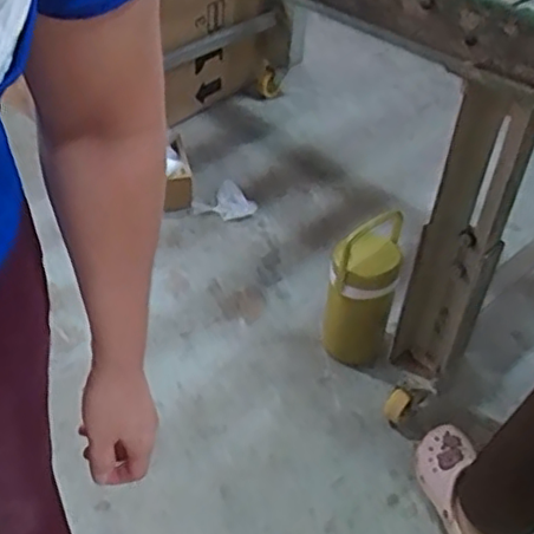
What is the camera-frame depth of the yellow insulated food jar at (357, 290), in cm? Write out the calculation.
Opposite edges: (387, 210), (352, 368)
True size parallel to the image plane: about 30.4 cm
Apparent size = sqrt((387 - 352)^2 + (368 - 210)^2) = 162 px
Focal length: about 710 px
Depth = focal length * true size / apparent size = 710 * 30.4 / 162 = 133.2 cm
